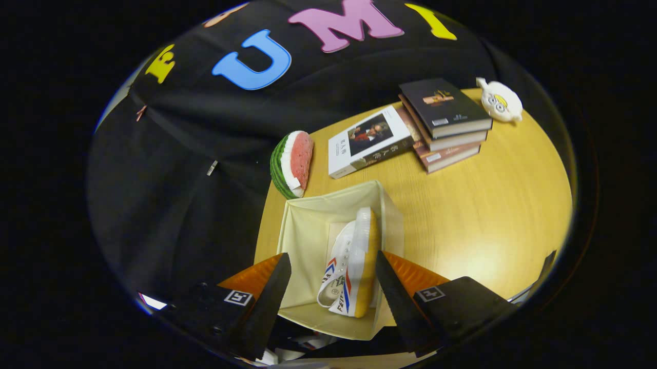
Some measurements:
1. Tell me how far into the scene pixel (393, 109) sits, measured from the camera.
about 43.8 centimeters
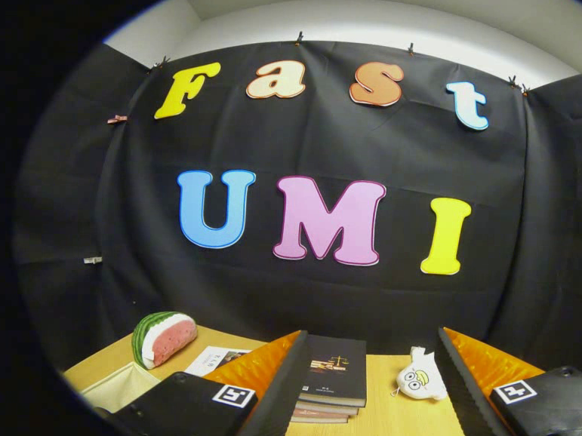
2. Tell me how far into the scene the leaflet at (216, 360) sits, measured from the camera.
about 57.0 centimeters
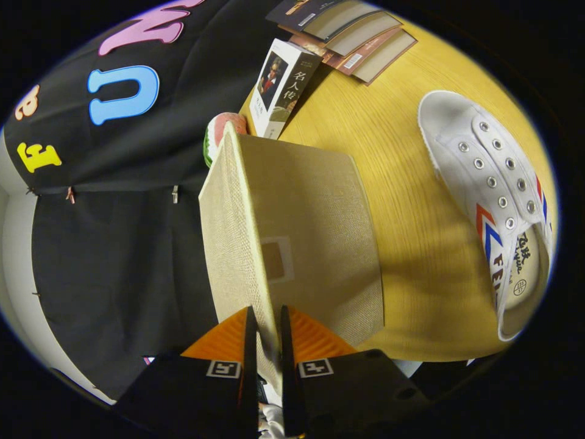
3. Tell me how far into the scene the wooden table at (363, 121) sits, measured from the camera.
about 23.8 centimeters
